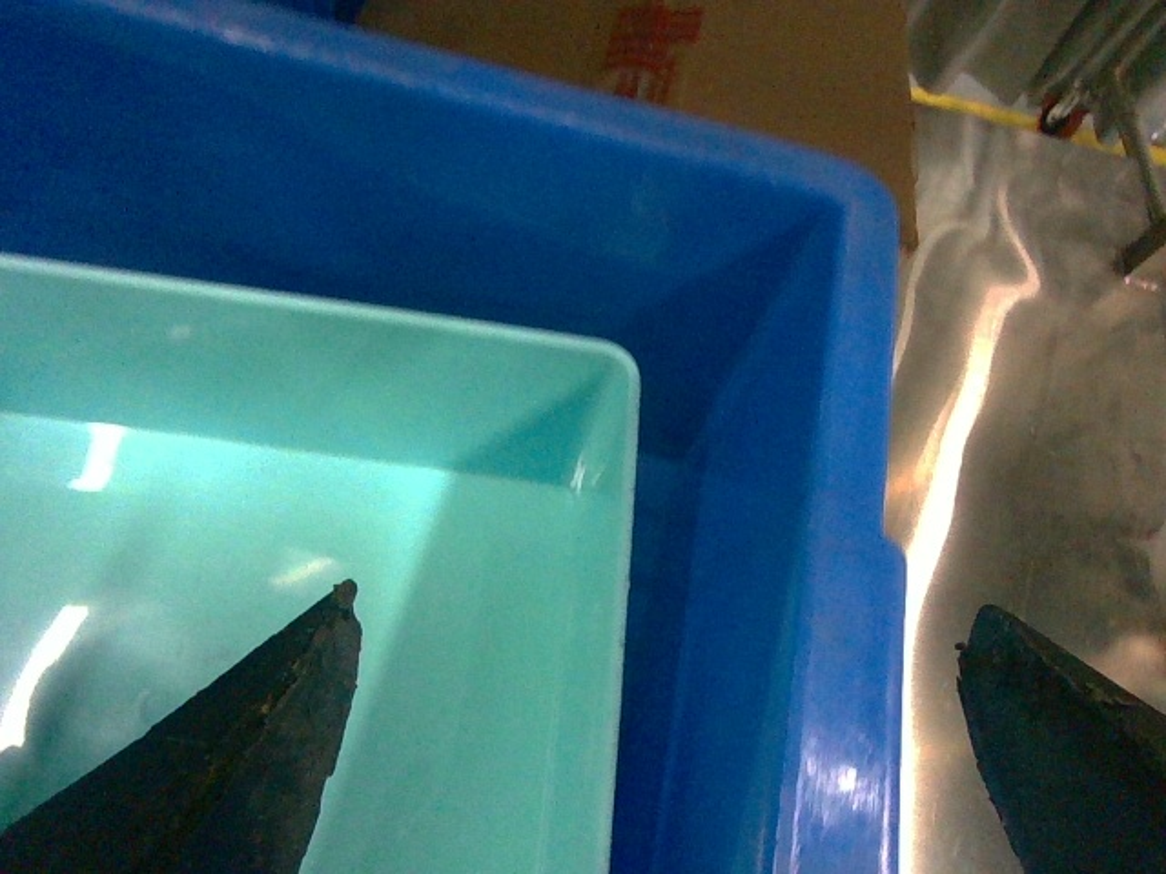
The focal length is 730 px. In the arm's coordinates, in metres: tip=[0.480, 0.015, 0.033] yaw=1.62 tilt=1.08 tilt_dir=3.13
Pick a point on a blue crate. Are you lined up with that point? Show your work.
Blue crate: pixel (775, 618)
Spot straight below the gripper: (585, 742)
Error right in the picture: about 0.037 m
Error up in the picture: about 0.020 m
Picture right, in the arm's axes = (cos(yaw), sin(yaw)) = (cos(1.62), sin(1.62)) = (-0.049, 0.999)
Picture up, in the arm's axes = (-sin(yaw), cos(yaw)) = (-0.999, -0.049)
Move = error right * picture right + error up * picture up = 0.037 * (-0.049, 0.999) + 0.020 * (-0.999, -0.049) = (-0.022, 0.036) m
Target = tip + move = (0.480, 0.015) + (-0.022, 0.036) = (0.458, 0.051) m
Length of the move = sqrt((-0.022)^2 + 0.036^2) = 0.042 m
Lined up (within 0.02 m)? 0.042 >= 0.02, so no
